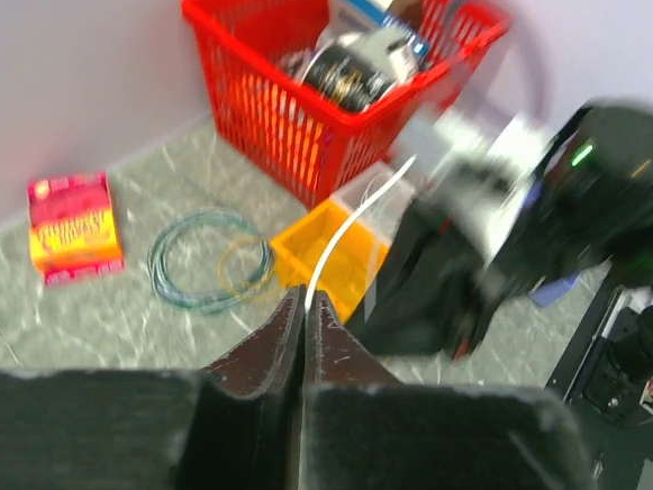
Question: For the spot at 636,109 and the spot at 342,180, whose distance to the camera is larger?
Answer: the spot at 342,180

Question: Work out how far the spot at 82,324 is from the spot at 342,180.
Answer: 40.0 centimeters

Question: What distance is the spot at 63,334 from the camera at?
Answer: 55.1 centimeters

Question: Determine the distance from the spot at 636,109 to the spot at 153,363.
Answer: 54.4 centimeters

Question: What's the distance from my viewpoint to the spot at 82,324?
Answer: 56.2 centimeters

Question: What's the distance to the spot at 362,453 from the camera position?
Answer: 3.0 centimeters

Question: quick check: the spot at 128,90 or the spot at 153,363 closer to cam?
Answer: the spot at 153,363

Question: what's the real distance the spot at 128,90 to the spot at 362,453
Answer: 71.6 centimeters

